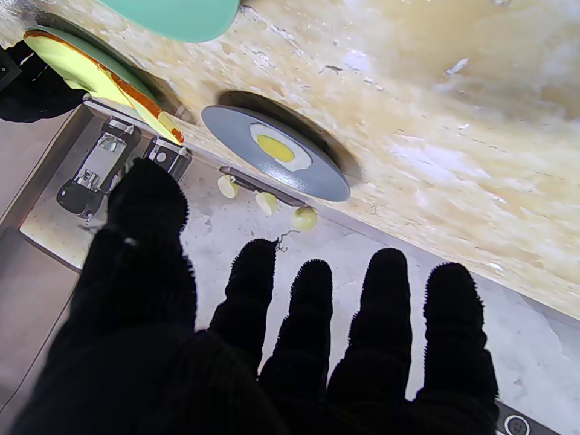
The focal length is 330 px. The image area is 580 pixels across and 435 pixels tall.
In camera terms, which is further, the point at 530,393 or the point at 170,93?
the point at 530,393

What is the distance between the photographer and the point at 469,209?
11.39 inches

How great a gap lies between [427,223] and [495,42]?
26.6cm

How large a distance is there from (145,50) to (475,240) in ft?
1.253

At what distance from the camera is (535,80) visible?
0.141 meters

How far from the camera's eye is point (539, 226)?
0.836 ft

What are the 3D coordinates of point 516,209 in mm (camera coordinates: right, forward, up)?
(165, 249, 6)

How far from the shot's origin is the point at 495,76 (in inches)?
5.86

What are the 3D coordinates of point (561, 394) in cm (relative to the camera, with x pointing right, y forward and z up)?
(36.6, 45.5, -24.0)

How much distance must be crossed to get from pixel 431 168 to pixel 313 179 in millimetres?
156

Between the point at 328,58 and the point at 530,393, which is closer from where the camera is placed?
the point at 328,58

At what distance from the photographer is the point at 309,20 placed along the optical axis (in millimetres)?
172

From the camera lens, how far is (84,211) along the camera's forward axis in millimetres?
638

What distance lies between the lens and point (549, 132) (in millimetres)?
163

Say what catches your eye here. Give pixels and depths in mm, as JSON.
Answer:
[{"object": "egg", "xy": [276, 147], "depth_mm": 361}]

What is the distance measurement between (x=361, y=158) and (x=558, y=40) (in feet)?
0.604

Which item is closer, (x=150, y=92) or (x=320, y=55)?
(x=320, y=55)

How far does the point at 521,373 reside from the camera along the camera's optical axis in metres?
0.473
